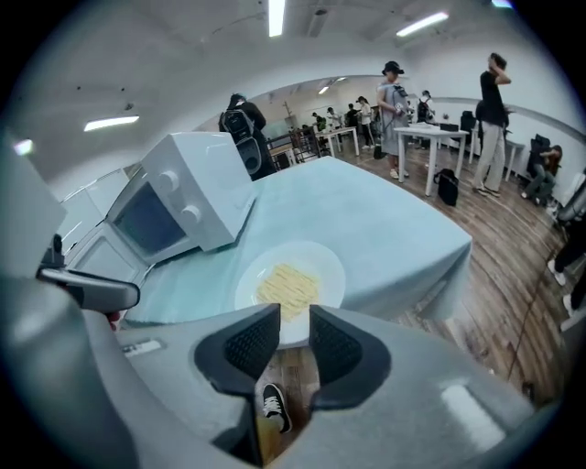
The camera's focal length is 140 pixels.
Between the surface at (252, 141) and the surface at (279, 158), the one more in the foreground is the surface at (252, 141).
From the camera's viewpoint, the farther of the surface at (200, 177) and the surface at (336, 203) is the surface at (336, 203).
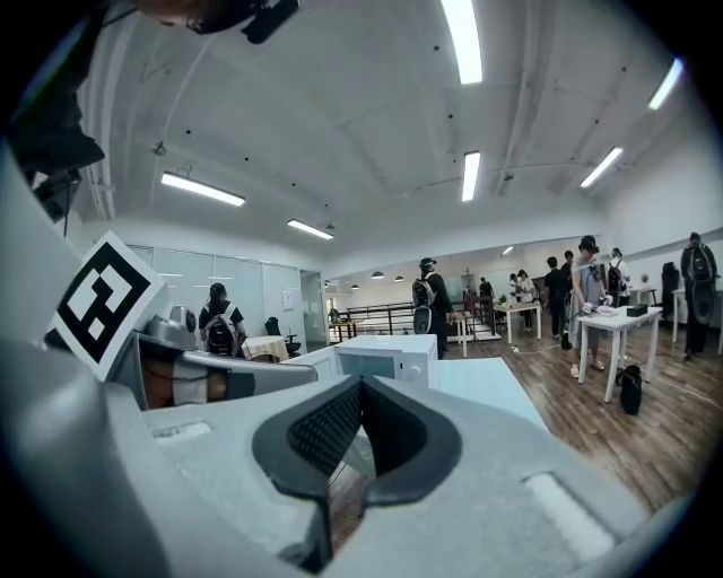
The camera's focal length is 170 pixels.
Between the surface at (280, 313) and the surface at (436, 165), the one more in the foreground is the surface at (436, 165).
From the camera's viewpoint, the farther of the surface at (313, 423) and the surface at (327, 245) is the surface at (327, 245).
